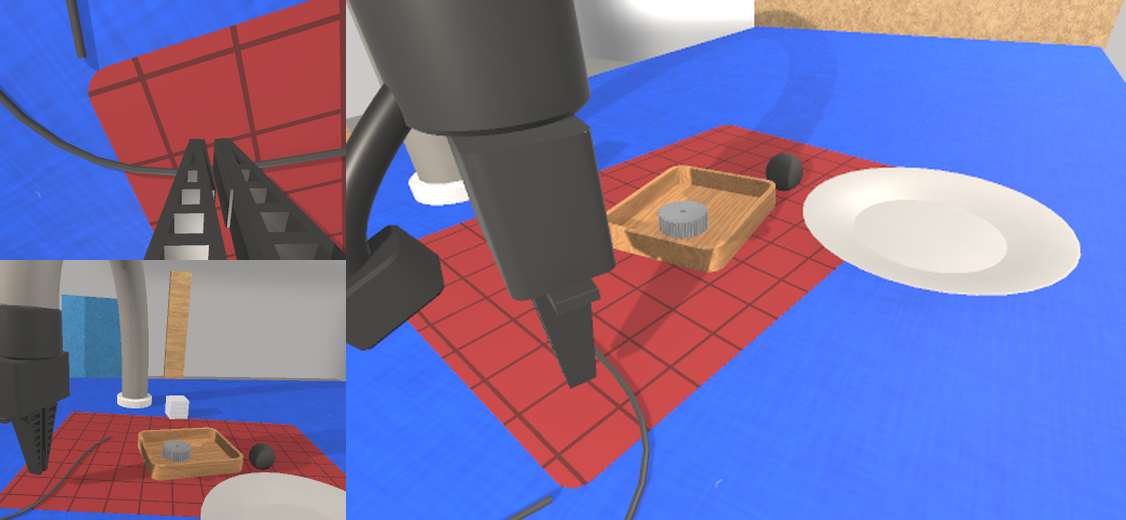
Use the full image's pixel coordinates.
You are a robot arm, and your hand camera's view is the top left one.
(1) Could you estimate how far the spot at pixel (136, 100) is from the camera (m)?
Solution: 0.120 meters
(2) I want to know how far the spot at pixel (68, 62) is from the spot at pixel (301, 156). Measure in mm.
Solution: 121 millimeters
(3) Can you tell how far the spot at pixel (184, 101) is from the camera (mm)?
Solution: 120 millimeters
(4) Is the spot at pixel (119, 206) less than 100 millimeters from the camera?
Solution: No
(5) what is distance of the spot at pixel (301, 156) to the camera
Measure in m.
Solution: 0.131 meters
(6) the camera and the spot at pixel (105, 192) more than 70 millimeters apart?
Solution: Yes
